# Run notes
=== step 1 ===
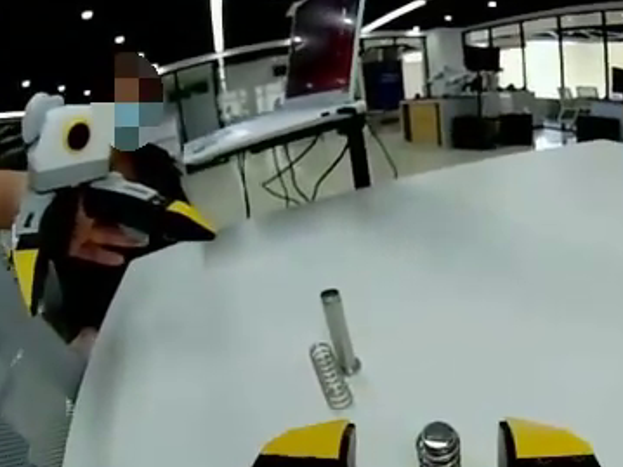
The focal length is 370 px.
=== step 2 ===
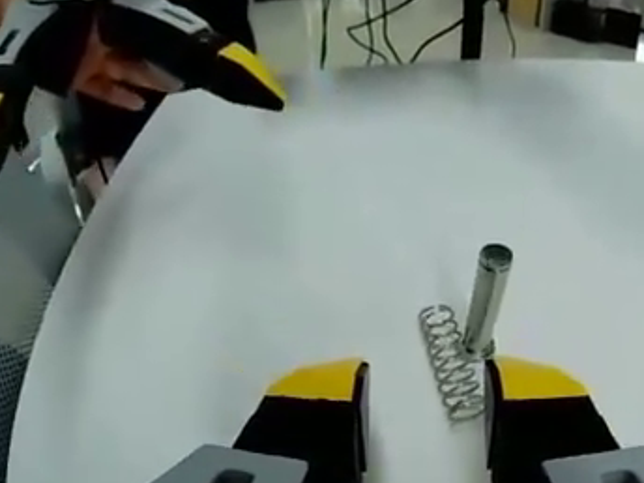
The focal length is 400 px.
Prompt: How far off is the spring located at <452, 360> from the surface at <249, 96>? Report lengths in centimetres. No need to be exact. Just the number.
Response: 16

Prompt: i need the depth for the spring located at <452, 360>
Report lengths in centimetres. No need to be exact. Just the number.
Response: 16

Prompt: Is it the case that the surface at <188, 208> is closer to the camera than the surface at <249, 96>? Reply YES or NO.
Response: NO

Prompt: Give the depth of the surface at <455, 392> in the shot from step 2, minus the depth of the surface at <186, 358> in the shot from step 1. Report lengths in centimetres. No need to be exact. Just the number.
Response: -14

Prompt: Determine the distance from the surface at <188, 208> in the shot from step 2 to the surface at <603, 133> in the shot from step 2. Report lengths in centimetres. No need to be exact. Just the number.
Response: 37

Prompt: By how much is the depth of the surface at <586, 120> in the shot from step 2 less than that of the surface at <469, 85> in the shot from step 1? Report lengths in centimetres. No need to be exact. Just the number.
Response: 440

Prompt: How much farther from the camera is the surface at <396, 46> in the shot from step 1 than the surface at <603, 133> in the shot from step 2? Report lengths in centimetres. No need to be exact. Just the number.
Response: 494

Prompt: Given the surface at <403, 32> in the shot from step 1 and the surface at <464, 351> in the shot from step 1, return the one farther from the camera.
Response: surface at <403, 32> in the shot from step 1

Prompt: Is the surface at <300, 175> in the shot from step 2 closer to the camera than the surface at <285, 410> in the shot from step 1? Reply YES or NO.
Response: NO

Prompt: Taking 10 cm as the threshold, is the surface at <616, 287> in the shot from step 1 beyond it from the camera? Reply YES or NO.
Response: YES

